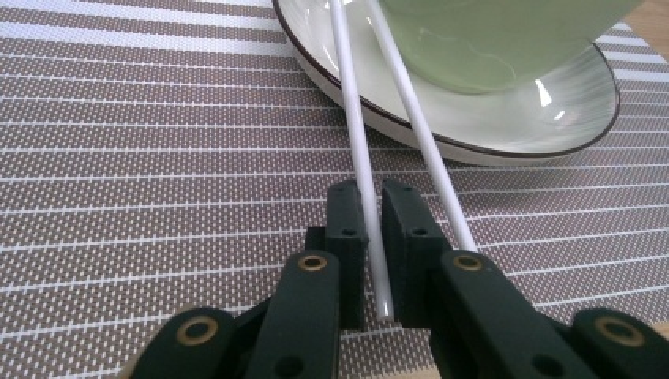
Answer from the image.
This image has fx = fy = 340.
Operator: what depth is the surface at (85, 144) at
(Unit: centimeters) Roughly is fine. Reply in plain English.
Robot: About 13 cm from the camera.
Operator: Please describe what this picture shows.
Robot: A dark gripper is positioned at two thin white sticks that lean on a plate holding a green bowl or cup, all above a striped woven mat.
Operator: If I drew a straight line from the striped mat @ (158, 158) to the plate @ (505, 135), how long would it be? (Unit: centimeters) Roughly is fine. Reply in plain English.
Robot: I get 16 cm.
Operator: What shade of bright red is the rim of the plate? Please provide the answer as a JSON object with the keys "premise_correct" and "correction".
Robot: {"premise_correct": false, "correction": "The rim of the plate is not bright red; it is a dark colour, such as dark brown or black."}
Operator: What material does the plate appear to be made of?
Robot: Glazed ceramic
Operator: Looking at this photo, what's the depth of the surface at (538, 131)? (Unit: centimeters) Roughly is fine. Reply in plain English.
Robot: Maybe 17 cm.
